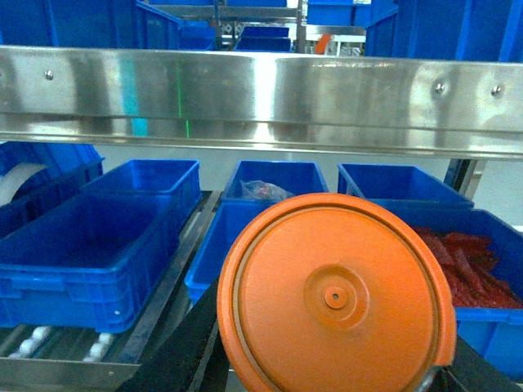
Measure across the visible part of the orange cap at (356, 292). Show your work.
True size ≈ 4.7 cm
Opposite edges: (218, 292), (449, 292)
Size in the image = 449 − 218 = 231 px
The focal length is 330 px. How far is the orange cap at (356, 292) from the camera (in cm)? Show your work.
Distance from the camera = focal length × true size ÷ size in the image = 330 × 4.7 ÷ 231 = 6.7 cm
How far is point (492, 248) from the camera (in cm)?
91.8
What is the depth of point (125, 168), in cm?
135.3
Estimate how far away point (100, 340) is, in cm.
68.8
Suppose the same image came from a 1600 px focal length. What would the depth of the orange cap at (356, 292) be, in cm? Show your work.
Distance from the camera = focal length × true size ÷ size in the image = 1600 × 4.7 ÷ 231 = 32.6 cm
